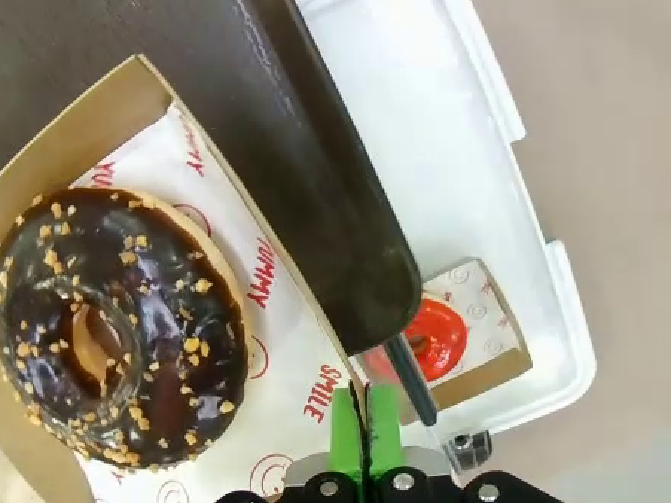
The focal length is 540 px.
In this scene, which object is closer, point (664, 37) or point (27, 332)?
point (27, 332)

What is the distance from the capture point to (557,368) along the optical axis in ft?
1.691

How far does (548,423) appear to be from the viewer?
0.548m

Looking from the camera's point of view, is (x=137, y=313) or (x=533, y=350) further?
(x=533, y=350)

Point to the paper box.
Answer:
(6,222)

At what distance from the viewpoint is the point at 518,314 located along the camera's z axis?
49.8 centimetres

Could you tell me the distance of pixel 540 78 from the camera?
16.51 inches

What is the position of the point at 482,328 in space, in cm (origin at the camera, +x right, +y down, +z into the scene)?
(14.2, 7.3, 50.2)

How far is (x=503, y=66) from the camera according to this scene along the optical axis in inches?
16.49

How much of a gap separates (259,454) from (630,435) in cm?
55.3

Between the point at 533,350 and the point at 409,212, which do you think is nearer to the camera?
the point at 409,212

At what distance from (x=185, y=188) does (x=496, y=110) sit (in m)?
0.319

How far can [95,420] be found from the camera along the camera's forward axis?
0.468 feet

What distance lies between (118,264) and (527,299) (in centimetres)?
42.9

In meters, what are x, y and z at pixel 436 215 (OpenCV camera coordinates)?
(0.089, -0.032, 0.466)

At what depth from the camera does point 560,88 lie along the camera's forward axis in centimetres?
42.1

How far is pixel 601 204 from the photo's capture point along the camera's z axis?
455 mm

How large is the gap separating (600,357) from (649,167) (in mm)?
204
